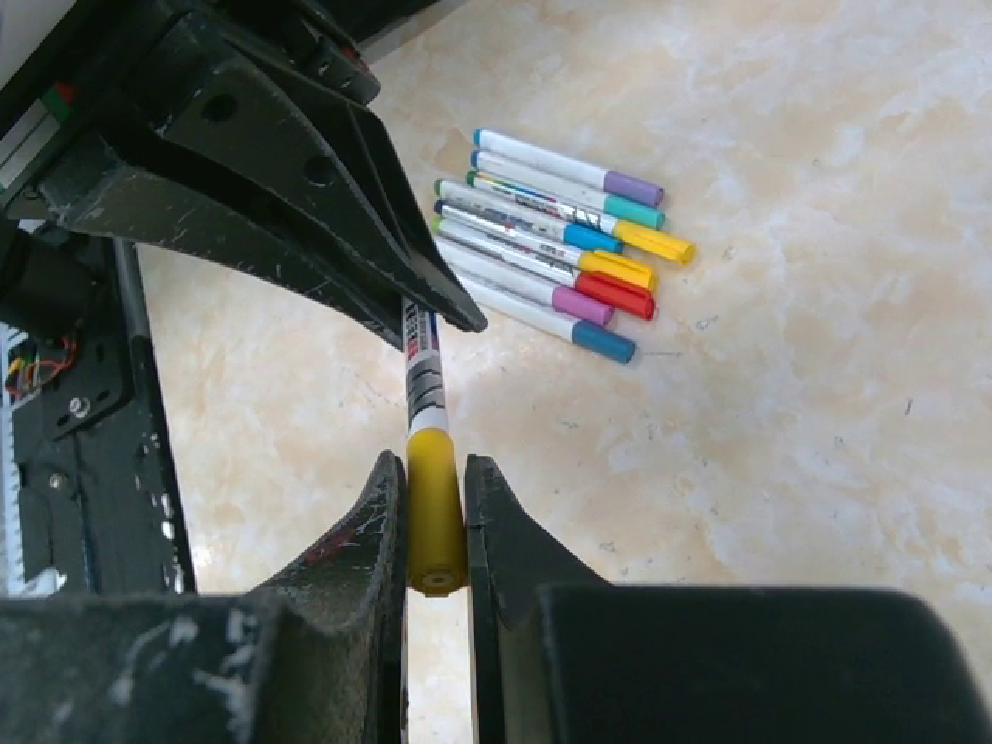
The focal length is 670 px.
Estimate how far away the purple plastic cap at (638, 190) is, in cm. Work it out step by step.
Physical size: about 3.2 cm
Endpoints: (604, 179), (662, 198)
Size in pixels = sqrt((662 - 604)^2 + (198 - 179)^2) = 61 px
Depth = focal length * physical size / size in pixels = 670 * 3.2 / 61 = 35.1 cm
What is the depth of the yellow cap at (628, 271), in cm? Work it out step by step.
Physical size: about 4.0 cm
Endpoints: (580, 256), (655, 280)
Size in pixels = sqrt((655 - 580)^2 + (280 - 256)^2) = 79 px
Depth = focal length * physical size / size in pixels = 670 * 4.0 / 79 = 33.9 cm
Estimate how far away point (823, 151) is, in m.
0.328
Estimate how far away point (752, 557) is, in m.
0.281
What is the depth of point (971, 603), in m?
0.249
